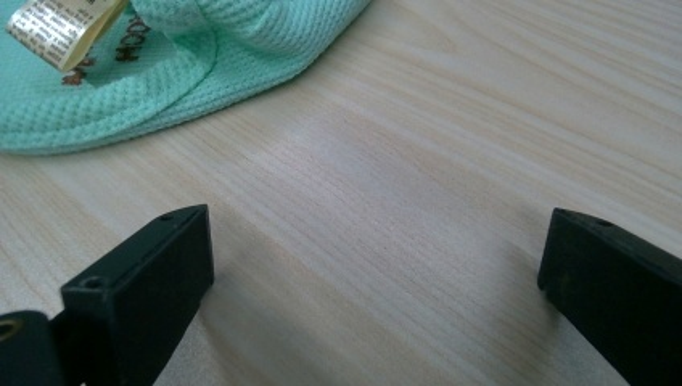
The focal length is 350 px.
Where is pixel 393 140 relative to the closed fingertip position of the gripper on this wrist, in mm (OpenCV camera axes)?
(9, -24, 7)

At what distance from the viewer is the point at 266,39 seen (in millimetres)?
117

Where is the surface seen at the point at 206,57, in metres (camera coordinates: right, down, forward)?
(-0.047, -0.048, 0.124)

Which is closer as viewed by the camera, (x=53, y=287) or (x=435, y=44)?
(x=53, y=287)

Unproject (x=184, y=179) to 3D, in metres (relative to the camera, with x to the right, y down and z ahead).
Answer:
(-0.051, -0.004, 0.113)

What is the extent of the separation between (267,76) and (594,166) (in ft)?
0.38

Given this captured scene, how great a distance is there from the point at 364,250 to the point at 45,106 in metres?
0.12

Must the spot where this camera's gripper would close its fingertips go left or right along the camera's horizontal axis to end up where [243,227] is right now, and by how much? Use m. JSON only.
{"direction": "left", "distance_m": 0.038}

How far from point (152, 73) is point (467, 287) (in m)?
0.12

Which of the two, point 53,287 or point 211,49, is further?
point 211,49

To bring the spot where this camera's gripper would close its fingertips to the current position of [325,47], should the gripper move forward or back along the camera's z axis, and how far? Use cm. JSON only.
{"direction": "forward", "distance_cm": 2.1}

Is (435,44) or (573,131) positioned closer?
(573,131)

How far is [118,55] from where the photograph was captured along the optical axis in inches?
5.37

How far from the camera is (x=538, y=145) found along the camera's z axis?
0.12 metres

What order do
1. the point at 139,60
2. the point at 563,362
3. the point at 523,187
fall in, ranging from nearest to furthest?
1. the point at 563,362
2. the point at 523,187
3. the point at 139,60

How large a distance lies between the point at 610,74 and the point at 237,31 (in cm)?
13.9

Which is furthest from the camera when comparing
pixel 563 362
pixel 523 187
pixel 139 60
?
pixel 139 60

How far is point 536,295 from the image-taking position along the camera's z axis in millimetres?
96

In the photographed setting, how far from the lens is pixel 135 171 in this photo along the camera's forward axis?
4.51 inches

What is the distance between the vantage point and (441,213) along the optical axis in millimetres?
107

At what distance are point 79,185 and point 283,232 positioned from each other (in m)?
0.07

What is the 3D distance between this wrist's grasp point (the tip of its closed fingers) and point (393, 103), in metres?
0.04

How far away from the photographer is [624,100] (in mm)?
128

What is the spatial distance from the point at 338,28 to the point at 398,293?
100 millimetres

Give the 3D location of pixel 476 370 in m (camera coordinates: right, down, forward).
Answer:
(0.034, 0.045, 0.087)

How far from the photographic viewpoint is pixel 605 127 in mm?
122

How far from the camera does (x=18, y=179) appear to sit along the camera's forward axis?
11.4cm
